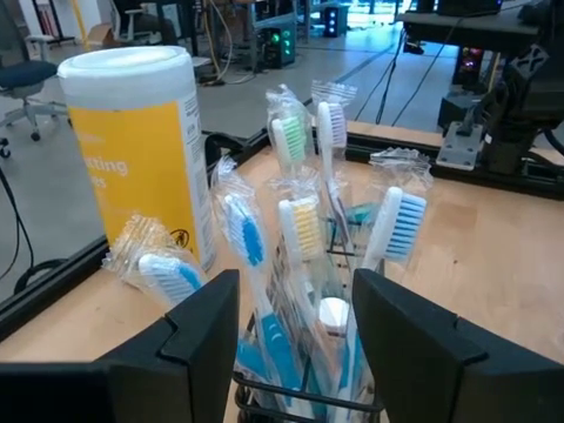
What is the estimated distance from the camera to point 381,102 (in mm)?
3347

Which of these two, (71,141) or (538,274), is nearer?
(538,274)

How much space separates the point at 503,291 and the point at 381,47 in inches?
204.16

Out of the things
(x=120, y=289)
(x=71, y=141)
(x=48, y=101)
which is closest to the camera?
(x=120, y=289)

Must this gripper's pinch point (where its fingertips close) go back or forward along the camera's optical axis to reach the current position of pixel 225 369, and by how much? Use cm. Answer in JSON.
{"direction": "back", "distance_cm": 2.6}

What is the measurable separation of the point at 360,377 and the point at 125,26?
504.0 cm

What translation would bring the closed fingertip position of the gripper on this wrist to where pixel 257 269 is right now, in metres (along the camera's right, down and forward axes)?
(-0.013, 0.003, 0.045)

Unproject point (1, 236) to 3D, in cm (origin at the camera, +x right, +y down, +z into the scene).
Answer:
(-143.6, 12.9, 184.8)

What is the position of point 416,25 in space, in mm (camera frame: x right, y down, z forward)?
(361, -502, 1047)

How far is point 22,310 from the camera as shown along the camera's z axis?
333 millimetres

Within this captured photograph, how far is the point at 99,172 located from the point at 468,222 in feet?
1.347

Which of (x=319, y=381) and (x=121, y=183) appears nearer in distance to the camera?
(x=319, y=381)

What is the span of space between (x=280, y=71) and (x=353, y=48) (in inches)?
51.77

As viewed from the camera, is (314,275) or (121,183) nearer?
(314,275)

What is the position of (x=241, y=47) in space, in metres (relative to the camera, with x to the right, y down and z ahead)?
(-0.476, -1.898, 4.395)

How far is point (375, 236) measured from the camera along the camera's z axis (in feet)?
0.506

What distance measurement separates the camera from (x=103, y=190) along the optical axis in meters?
0.315

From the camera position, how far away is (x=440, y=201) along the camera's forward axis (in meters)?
0.512

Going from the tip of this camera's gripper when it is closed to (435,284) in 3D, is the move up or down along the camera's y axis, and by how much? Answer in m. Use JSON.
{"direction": "down", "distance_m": 0.052}

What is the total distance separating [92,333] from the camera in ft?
1.079

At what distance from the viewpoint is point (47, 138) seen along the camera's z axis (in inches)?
115.64

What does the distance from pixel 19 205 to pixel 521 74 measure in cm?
242.9

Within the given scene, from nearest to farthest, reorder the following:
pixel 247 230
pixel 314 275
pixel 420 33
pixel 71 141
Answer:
pixel 247 230 → pixel 314 275 → pixel 420 33 → pixel 71 141

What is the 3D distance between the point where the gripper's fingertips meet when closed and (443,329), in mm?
47

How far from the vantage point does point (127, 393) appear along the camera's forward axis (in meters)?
0.038

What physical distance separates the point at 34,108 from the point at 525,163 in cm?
365.9

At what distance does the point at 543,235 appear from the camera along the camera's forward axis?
445mm
